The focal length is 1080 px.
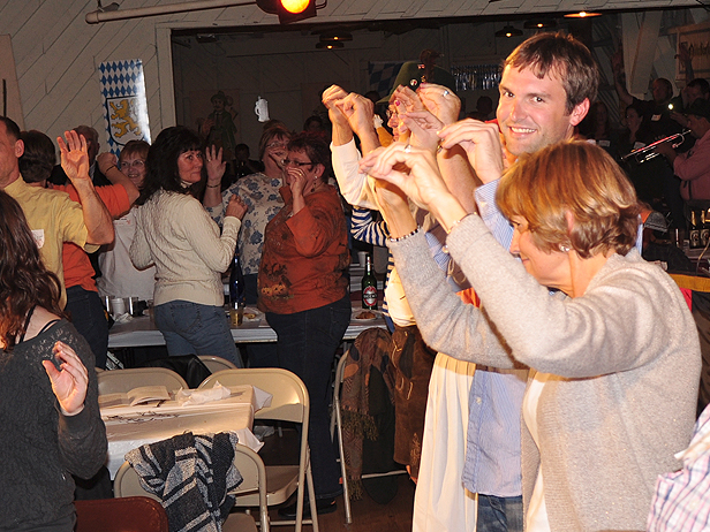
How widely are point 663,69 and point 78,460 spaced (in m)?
12.2

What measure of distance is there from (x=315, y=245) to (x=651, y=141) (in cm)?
590

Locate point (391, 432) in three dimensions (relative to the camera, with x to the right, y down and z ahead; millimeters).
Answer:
(181, 834, 5436)

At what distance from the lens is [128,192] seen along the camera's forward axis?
6.51m

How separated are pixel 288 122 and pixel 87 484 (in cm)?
1298

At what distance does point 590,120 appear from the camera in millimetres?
5392

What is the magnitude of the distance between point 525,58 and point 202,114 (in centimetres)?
1352

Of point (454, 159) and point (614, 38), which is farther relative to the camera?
point (614, 38)

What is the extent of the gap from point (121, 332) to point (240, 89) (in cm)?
1070

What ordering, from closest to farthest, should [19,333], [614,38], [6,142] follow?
1. [19,333]
2. [6,142]
3. [614,38]

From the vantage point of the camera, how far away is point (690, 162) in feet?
31.4

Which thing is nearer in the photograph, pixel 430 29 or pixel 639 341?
pixel 639 341

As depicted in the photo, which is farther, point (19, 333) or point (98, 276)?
point (98, 276)

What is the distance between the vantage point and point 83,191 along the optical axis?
4.11 m

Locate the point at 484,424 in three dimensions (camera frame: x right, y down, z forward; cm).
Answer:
(32, 39, 269)

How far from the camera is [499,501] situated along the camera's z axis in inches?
105

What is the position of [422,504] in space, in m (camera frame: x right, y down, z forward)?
(0.21, 0.75, 3.41)

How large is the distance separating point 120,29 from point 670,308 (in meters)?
8.17

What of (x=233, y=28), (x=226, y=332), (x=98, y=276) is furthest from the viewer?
(x=233, y=28)

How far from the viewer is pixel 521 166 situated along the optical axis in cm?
201

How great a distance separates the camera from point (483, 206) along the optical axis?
2.43 metres

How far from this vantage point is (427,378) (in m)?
4.32

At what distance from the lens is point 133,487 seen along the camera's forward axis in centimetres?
338
